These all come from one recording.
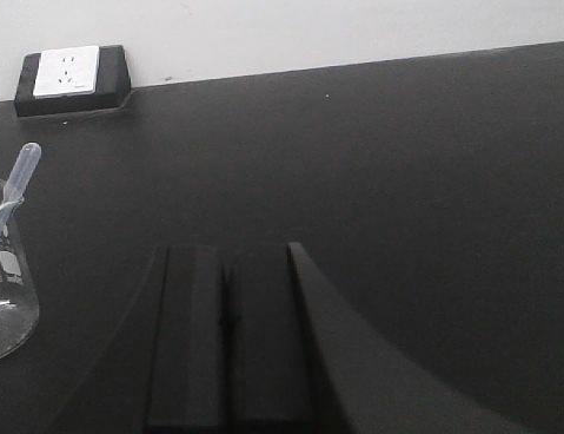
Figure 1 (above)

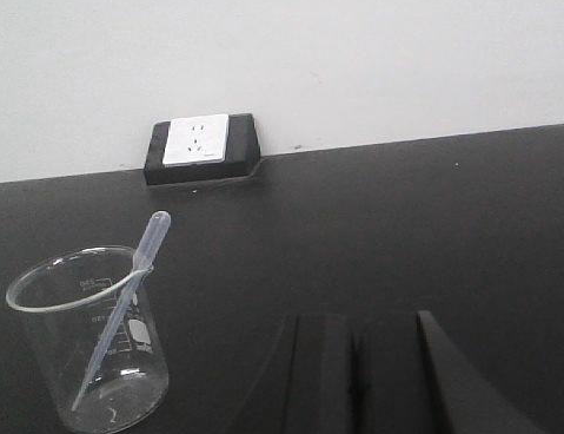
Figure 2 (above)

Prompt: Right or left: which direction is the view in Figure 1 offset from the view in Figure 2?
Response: right

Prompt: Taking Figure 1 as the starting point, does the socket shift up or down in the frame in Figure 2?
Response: down

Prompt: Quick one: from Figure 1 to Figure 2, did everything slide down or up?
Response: down

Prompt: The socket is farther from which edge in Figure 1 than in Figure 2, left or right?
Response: right

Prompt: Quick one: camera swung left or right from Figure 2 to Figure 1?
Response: right

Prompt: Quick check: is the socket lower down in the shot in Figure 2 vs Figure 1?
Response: yes

